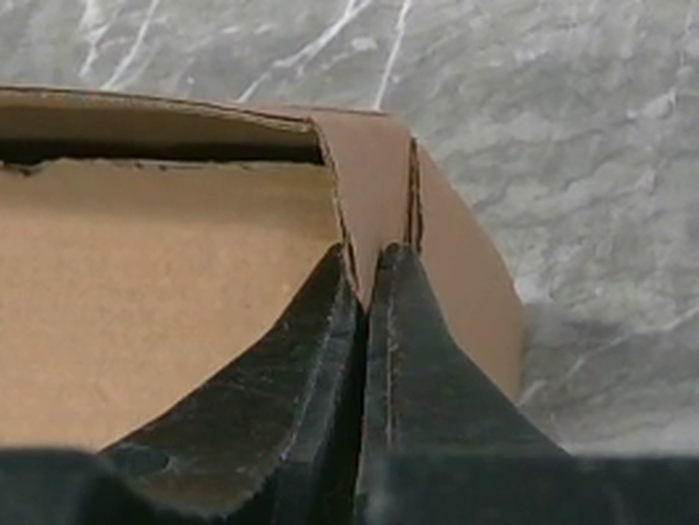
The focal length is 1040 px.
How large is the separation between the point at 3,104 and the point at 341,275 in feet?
0.24

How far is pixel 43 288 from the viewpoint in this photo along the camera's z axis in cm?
16.8

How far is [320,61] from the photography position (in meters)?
0.37

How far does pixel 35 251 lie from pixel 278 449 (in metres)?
0.10

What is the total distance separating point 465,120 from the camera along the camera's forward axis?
0.35 metres

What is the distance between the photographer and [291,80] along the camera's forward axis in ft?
1.22

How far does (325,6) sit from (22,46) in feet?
0.40

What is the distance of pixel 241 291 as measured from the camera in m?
0.16

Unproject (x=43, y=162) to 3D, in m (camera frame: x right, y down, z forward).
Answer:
(-0.050, -0.017, 0.171)

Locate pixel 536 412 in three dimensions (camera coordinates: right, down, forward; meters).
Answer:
(0.059, 0.047, 0.330)

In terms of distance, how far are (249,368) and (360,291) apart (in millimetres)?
29

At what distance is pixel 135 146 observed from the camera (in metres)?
0.17

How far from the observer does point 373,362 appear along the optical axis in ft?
0.34

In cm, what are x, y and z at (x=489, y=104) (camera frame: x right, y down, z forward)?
(4.8, -5.5, 35.3)

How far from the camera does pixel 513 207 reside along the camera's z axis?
344 millimetres

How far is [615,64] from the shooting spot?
0.34 m
